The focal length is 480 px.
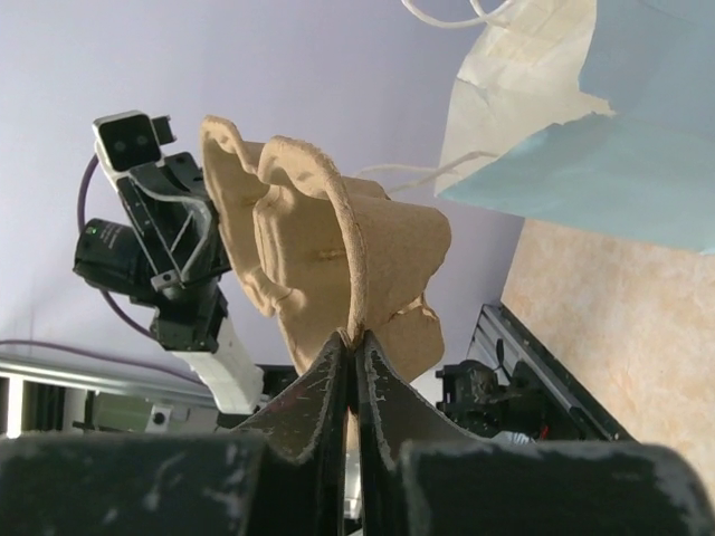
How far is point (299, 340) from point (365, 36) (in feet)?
2.376

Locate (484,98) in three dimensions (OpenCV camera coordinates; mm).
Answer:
(108, -144, 409)

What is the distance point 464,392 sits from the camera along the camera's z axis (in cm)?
62.2

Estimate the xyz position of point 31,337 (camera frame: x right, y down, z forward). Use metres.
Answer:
(-0.619, 0.133, 0.922)

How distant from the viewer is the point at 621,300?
0.551 m

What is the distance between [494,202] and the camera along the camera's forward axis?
377 mm

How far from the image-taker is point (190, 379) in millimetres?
973

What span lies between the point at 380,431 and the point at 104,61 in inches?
35.40

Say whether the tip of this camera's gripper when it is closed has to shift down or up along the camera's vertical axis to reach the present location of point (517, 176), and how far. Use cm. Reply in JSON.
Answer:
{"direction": "up", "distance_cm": 8.0}

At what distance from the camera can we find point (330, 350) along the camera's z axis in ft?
0.400

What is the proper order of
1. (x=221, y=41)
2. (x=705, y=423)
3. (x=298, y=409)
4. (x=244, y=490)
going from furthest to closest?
1. (x=221, y=41)
2. (x=705, y=423)
3. (x=298, y=409)
4. (x=244, y=490)

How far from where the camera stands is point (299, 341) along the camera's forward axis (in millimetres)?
203

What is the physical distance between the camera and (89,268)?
1.399 ft

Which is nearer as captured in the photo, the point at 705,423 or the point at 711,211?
the point at 711,211

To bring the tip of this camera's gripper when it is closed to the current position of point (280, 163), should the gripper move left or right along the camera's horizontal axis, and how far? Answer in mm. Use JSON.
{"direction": "left", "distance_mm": 25}

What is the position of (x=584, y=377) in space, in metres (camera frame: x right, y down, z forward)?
(0.284, 0.137, 0.593)

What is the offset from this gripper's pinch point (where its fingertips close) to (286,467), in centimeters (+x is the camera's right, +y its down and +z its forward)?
(-0.5, -0.4, -10.7)

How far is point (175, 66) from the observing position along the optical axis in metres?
0.794

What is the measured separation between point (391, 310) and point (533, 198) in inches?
9.67

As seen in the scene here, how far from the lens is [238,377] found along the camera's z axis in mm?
604

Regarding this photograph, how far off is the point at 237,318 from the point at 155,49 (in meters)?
0.479

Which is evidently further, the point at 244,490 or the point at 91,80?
the point at 91,80

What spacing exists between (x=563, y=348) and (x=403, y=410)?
0.637 meters

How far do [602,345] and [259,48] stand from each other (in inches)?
26.73

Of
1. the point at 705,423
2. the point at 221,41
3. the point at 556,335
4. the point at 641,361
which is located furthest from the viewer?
the point at 221,41

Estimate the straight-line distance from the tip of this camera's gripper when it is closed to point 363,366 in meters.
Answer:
0.038
